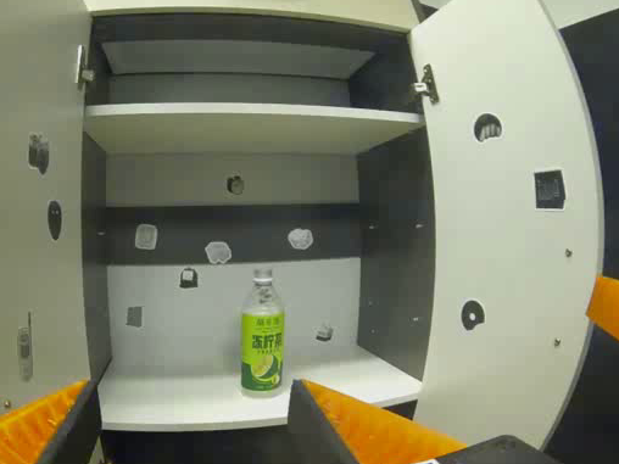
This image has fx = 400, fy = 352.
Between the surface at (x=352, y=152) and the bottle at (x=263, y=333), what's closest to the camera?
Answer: bottle at (x=263, y=333)
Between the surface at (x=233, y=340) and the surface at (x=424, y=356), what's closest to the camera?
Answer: surface at (x=424, y=356)
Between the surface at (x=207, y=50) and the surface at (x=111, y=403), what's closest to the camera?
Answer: surface at (x=111, y=403)
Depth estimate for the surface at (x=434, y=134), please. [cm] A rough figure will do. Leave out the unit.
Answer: 53
